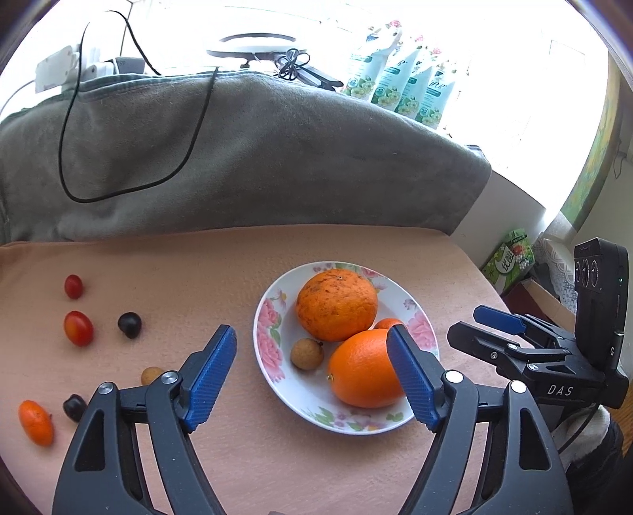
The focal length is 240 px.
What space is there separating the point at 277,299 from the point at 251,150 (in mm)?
148

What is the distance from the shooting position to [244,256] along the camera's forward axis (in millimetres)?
278

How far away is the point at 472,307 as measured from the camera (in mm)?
319

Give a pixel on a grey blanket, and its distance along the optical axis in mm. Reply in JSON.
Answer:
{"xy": [237, 159], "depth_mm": 217}

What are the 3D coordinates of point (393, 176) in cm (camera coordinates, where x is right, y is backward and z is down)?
(11.6, -31.6, -12.3)

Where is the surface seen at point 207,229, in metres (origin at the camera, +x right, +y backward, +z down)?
(-0.127, -0.274, -0.041)

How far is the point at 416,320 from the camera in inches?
9.48

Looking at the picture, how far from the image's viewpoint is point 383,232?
0.383 m

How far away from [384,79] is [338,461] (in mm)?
594

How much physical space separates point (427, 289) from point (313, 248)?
0.175m

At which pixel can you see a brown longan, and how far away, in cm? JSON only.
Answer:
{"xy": [307, 353], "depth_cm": 18.8}

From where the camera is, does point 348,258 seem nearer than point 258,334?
No

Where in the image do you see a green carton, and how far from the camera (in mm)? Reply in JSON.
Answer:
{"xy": [512, 258], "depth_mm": 585}

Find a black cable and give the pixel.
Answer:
(60, 145)

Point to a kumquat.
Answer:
(36, 422)

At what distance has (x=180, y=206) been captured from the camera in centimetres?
22.7

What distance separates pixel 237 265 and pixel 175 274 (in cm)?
7.2

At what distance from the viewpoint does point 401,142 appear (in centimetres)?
27.7

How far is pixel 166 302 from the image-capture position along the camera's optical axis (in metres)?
0.210

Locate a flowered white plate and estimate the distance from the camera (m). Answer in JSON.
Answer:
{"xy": [266, 333], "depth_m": 0.193}

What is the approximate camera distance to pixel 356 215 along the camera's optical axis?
35.6 centimetres

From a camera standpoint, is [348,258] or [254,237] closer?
[254,237]

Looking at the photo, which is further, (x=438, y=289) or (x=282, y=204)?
(x=438, y=289)
